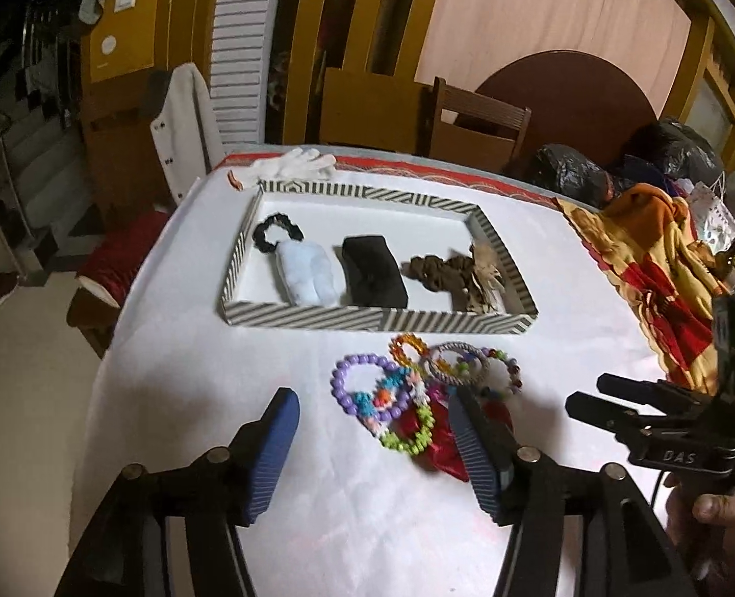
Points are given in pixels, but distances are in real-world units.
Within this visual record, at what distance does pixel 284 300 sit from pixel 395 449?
7.13 inches

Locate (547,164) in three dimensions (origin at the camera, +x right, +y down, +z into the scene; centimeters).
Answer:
(59.0, -45.2, 84.6)

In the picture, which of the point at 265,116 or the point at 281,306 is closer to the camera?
the point at 281,306

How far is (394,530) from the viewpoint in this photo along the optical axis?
0.187 m

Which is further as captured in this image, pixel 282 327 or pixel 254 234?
pixel 254 234

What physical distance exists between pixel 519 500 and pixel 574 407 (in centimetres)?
14.8

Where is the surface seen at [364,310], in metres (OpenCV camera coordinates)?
(-0.003, 0.011, 0.280)

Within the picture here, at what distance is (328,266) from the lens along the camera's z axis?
0.313 m

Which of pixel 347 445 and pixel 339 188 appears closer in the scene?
pixel 347 445

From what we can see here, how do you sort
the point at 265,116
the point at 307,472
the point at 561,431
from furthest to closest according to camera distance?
the point at 265,116 → the point at 561,431 → the point at 307,472

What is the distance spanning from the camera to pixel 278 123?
3.558ft

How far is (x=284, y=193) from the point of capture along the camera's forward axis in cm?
42.4

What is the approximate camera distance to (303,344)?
0.936ft

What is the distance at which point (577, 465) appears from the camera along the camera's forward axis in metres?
0.235

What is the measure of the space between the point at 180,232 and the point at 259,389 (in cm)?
26.1

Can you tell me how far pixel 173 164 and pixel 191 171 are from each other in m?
0.066

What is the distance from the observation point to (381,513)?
19.5 centimetres

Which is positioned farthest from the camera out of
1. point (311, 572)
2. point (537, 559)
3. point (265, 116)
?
point (265, 116)

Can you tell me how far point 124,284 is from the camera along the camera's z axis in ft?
2.207

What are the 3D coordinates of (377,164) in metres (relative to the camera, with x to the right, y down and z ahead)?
(0.018, -0.269, 0.588)

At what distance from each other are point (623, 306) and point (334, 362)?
1.761 ft

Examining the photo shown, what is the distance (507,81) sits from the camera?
937 millimetres

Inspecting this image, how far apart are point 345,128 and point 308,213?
0.707m
